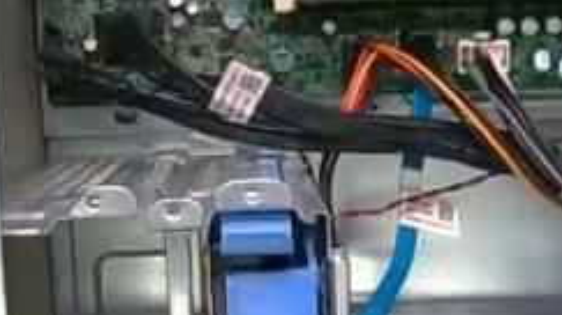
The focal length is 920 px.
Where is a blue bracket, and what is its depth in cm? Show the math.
Pixel: (269, 260)
Edge pixels: (226, 300), (320, 294)
Size in the image = √((320 − 226)² + (300 − 294)²) = 94 px
Physical size ≈ 2.2 cm
Depth = focal length × physical size ÷ size in the image = 920 × 2.2 ÷ 94 = 21.5 cm
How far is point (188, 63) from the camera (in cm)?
34.5
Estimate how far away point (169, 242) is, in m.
0.214
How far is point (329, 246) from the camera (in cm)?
22.4
